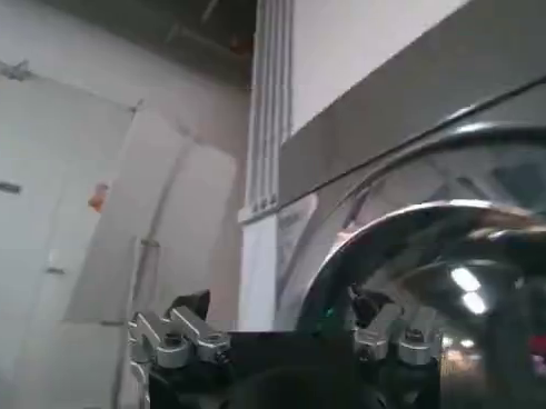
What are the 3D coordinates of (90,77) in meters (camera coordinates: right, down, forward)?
(-1.992, -1.386, 3.980)

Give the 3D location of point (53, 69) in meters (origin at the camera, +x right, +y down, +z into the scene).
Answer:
(-2.287, -1.407, 3.790)

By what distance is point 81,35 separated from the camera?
4.027 m

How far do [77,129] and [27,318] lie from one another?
191.6 centimetres

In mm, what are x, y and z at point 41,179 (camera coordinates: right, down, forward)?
(-2277, -246, 3558)

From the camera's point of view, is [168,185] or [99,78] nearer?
[168,185]

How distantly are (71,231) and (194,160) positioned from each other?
2.546 meters

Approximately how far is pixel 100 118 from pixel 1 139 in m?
0.944

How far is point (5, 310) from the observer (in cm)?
315.1

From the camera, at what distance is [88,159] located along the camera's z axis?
3.838m

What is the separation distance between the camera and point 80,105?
3885 mm

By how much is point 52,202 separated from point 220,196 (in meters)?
2.546

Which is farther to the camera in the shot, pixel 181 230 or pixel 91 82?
pixel 91 82

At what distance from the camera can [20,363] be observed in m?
3.122

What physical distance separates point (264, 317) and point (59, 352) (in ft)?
8.407

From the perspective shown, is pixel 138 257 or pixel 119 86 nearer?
pixel 138 257

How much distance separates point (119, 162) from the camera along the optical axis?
1499 millimetres

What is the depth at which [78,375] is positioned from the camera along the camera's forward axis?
11.065 ft

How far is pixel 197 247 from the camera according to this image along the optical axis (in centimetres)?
184.6

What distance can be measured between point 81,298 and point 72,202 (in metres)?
2.566

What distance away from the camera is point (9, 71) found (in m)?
3.552
